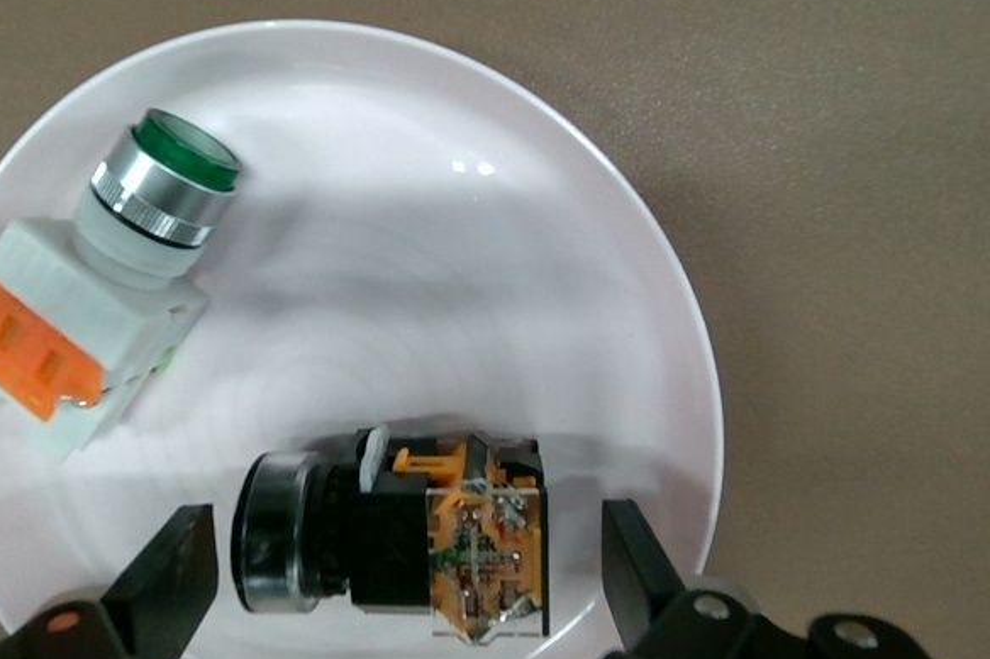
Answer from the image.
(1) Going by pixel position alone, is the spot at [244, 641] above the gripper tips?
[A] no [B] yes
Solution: A
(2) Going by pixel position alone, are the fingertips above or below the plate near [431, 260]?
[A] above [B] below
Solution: B
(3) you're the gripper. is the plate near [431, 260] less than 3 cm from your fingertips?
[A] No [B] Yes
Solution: A
